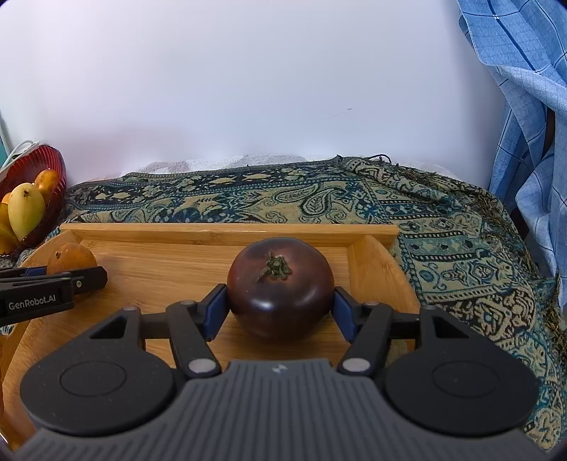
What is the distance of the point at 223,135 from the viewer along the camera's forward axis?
1.403ft

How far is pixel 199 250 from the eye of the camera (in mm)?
223

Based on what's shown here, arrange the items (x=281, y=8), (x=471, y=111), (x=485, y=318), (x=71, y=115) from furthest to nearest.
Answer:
(x=71, y=115)
(x=471, y=111)
(x=281, y=8)
(x=485, y=318)

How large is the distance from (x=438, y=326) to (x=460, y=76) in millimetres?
449

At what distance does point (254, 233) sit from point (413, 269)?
0.137 metres

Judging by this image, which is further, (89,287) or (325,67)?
(325,67)

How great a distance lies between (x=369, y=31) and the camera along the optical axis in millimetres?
300

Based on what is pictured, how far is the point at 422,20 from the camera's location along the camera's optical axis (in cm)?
26.9

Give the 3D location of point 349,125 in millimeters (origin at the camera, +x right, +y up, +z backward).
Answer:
(114, 164, -402)

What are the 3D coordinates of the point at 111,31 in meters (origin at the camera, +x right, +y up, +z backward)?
(-0.297, 0.344, -0.298)

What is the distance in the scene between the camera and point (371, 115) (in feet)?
1.272

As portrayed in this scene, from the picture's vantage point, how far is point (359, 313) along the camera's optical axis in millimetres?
94

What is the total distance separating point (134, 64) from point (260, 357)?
47.7 cm

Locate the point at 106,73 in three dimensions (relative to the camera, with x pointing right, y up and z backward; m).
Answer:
(-0.322, 0.282, -0.350)

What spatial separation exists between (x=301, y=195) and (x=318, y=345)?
0.616 feet

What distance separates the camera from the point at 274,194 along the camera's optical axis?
312 millimetres

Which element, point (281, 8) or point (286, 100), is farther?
point (286, 100)

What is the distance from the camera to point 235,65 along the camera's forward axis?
13.91 inches

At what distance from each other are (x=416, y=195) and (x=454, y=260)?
10.6 centimetres

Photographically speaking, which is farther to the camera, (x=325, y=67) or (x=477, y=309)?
(x=325, y=67)

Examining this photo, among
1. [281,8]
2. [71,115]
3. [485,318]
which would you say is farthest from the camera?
[71,115]

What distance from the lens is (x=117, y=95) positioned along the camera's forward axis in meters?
0.380

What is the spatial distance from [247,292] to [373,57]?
0.388m
